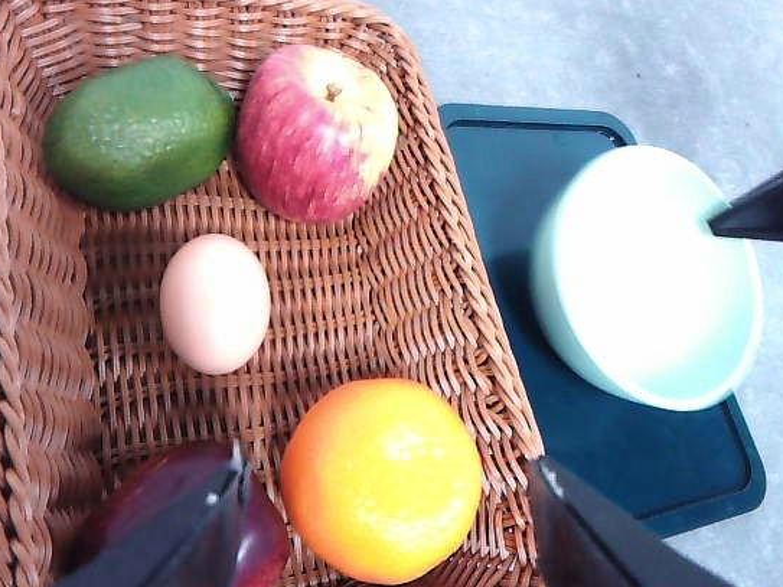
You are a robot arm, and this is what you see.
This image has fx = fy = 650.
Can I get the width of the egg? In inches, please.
1.7 in
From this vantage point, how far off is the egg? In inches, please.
10.1 in
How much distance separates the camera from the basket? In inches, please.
12.9 in
